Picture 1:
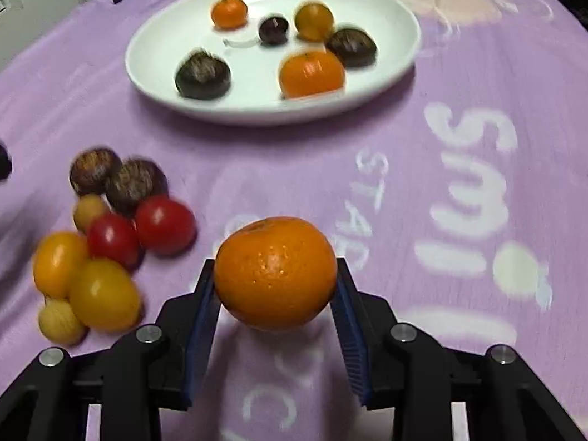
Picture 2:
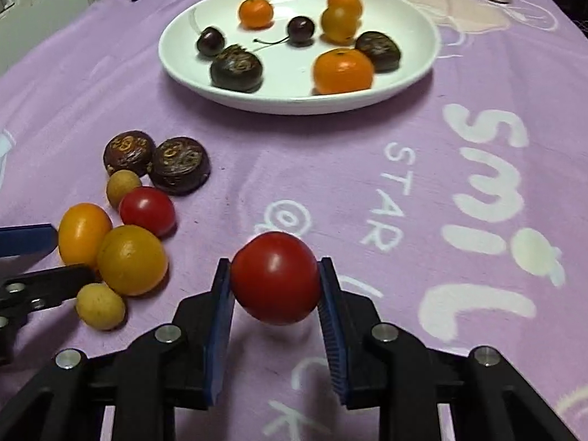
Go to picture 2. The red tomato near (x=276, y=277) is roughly 1.2 in across.
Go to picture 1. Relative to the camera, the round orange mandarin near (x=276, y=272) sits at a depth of 3.8 in.
